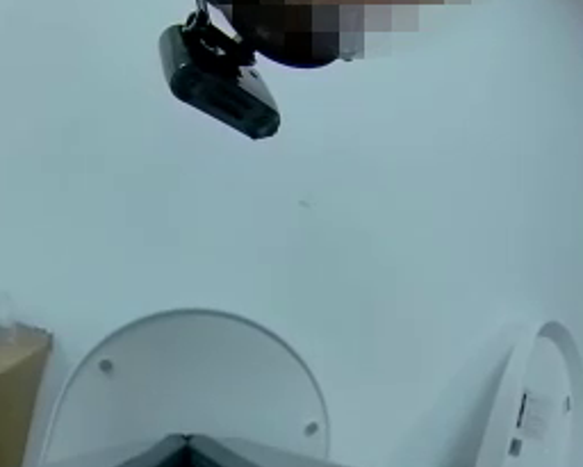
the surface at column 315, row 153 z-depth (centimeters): 69.2
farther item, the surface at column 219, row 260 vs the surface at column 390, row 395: surface at column 390, row 395
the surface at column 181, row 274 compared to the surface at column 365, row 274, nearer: surface at column 181, row 274
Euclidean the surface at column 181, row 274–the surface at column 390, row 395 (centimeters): 50.9
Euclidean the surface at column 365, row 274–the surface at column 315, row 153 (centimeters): 25.6
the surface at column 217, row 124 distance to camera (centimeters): 63.3
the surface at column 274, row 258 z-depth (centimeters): 64.5
